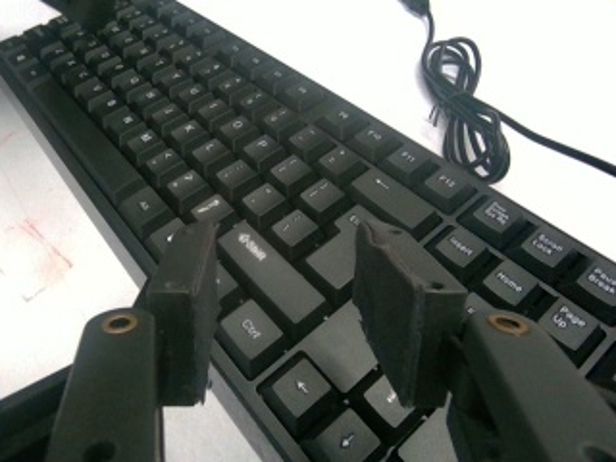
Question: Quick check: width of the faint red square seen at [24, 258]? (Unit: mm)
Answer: Approximately 22 mm.

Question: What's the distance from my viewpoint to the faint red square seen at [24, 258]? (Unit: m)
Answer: Depth: 0.187 m.

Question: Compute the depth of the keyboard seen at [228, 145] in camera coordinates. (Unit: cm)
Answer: Roughly 19.5 cm.

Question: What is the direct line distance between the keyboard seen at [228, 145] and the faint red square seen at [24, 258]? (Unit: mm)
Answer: That's roughly 106 mm.

